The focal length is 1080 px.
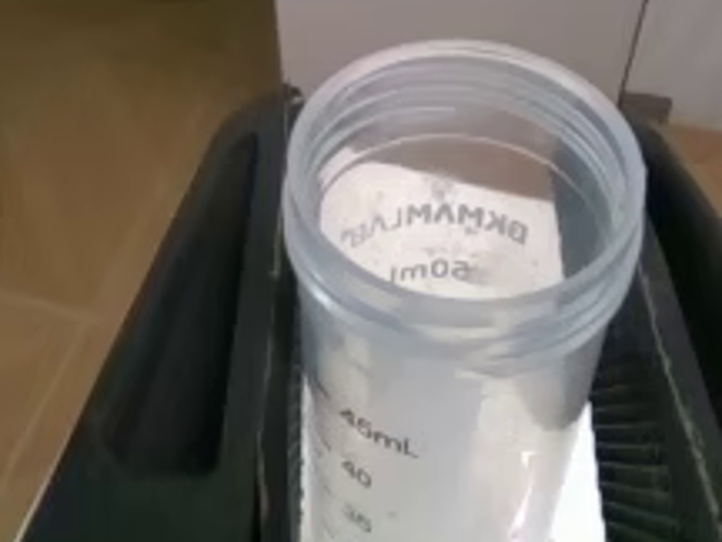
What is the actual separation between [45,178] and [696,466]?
4.260 feet

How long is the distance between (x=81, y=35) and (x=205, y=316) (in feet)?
4.69

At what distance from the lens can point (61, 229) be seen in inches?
49.81

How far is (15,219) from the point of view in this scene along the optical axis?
1.28 metres

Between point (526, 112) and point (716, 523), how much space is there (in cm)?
4.5

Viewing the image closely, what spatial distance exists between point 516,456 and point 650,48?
1.16 metres

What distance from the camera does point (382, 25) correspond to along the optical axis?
1151mm

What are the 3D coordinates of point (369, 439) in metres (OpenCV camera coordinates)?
(0.001, 0.016, 0.105)

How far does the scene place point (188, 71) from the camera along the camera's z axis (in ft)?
4.58

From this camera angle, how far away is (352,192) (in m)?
0.11

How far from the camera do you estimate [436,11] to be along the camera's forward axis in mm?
1138

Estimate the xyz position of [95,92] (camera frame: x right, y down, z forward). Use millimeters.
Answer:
(-346, -233, 1381)

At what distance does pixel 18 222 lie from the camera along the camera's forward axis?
4.175 ft

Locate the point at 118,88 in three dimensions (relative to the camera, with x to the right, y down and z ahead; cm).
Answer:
(-31.6, -23.8, 138.4)

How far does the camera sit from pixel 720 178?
1.23 m

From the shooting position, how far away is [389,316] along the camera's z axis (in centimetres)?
9.3
